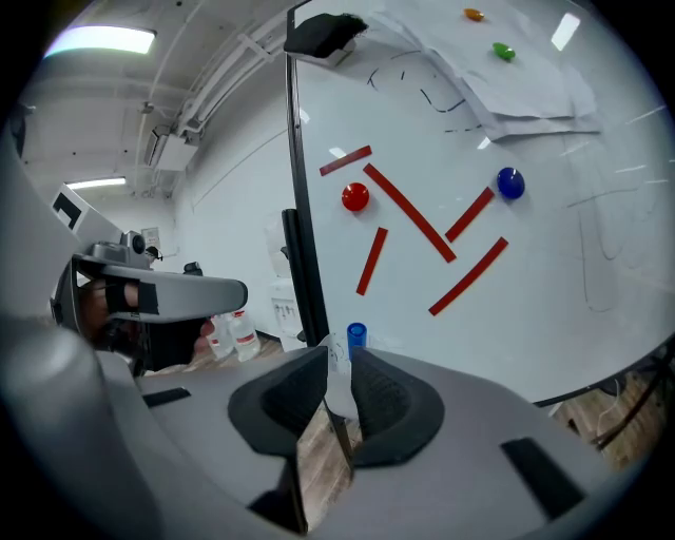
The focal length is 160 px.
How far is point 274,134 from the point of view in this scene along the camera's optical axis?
118.9 centimetres

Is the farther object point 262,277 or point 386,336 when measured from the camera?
point 262,277

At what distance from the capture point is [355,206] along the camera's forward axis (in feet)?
0.52

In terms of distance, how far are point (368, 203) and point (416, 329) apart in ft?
0.49

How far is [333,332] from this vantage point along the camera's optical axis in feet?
0.70

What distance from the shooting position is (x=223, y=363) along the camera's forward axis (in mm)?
1515

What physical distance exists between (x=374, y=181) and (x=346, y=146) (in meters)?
0.06

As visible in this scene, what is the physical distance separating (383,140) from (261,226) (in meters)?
1.61

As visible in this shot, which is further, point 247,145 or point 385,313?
point 247,145

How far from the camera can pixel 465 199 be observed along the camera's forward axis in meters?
0.12

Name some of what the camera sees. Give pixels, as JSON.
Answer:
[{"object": "marker", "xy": [357, 336]}]

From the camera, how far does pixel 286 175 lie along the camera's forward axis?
4.038ft

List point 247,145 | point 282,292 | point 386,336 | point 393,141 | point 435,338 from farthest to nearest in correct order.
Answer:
1. point 247,145
2. point 282,292
3. point 386,336
4. point 435,338
5. point 393,141

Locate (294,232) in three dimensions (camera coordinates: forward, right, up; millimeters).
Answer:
(198, -58, 46)

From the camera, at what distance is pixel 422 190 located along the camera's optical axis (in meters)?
0.13

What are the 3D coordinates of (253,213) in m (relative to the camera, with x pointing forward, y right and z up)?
(1.493, -0.901, 0.573)

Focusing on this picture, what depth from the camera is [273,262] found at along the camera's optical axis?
1.17 metres

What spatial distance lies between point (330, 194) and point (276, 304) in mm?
1178
